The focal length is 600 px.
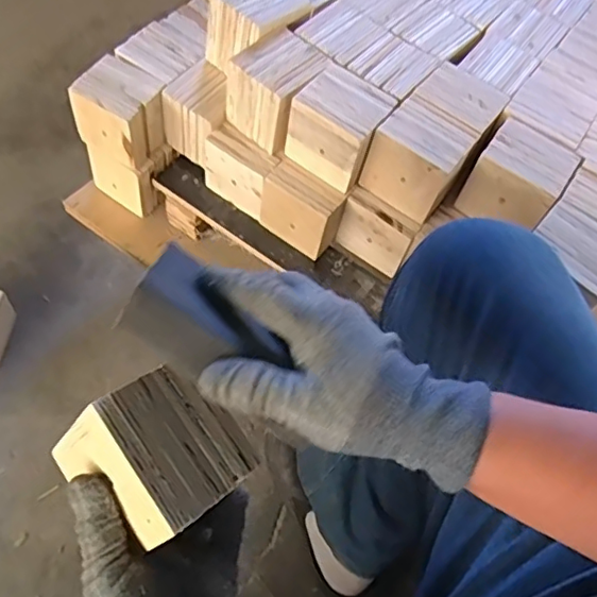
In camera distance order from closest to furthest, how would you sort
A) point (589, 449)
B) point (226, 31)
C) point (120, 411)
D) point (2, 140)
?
1. point (589, 449)
2. point (120, 411)
3. point (226, 31)
4. point (2, 140)

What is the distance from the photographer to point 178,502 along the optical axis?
13.77 inches

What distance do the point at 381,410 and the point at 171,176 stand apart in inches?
22.70

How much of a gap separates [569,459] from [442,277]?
9.22 inches

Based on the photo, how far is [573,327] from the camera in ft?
1.588

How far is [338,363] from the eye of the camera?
13.05 inches

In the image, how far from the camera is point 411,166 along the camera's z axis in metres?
0.647

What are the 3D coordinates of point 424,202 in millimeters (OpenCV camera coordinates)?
(142, -108, 677)

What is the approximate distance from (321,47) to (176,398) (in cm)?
48.4

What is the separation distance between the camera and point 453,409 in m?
0.329

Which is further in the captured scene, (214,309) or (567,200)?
(567,200)

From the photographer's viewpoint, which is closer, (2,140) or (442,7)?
(442,7)

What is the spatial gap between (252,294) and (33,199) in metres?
0.842

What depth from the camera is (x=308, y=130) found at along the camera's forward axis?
66.7 centimetres

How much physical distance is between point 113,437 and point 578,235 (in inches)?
19.22

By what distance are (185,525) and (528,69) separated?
0.652 meters

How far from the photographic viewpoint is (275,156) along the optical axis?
0.724 metres

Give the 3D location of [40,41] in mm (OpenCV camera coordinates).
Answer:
(-506, -504, 1178)

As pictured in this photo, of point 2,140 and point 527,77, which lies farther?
point 2,140

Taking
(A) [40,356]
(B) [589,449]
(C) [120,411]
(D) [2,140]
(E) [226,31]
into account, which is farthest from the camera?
(D) [2,140]

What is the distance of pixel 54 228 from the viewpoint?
3.347 ft

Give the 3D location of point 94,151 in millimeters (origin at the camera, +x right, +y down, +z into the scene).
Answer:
(-274, -197, 804)

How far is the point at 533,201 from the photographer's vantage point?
2.113ft
